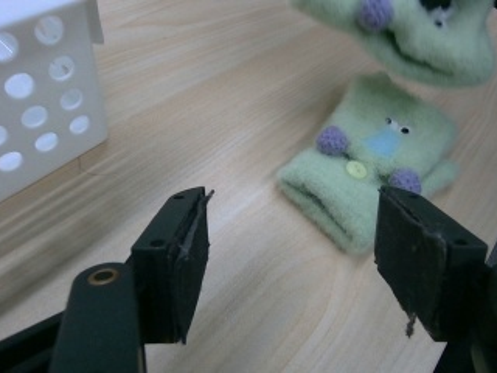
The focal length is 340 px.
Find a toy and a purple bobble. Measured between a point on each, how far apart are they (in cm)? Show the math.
Toy: pixel (384, 140), depth ~ 18.2 cm
Purple bobble: pixel (331, 139), depth ~ 17.2 cm
Offset in the image plane ~ 3.1 cm
Depth offset = 18.2 - 17.2 = 1.0 cm
Distance = sqrt(offset in the image plane**2 + depth offset**2) = sqrt(3.1**2 + 1.0**2) = 3.3 cm
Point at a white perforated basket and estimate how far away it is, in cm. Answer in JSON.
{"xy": [20, 111], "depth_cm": 11.8}
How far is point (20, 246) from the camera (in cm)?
13.3
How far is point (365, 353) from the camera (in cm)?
14.0
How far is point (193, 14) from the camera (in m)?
0.246
